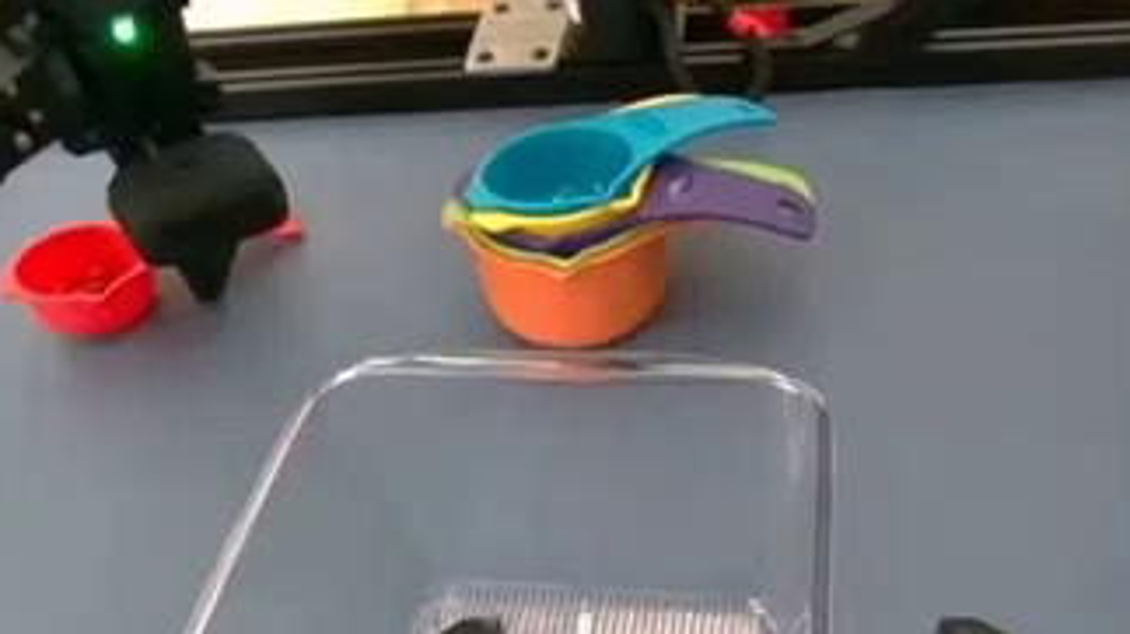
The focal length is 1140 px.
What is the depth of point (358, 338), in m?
0.50
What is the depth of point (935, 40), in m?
0.57
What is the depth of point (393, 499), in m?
0.36
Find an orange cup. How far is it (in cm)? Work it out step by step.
Location: (575, 306)
Opposite edges: (483, 290), (664, 284)
Size in pixels = sqrt((664 - 483)**2 + (290 - 284)**2) = 181 px
Actual size ~ 7.3 cm
Distance from the camera = focal length * actual size / size in pixels = 1140 * 7.3 / 181 = 46.0 cm
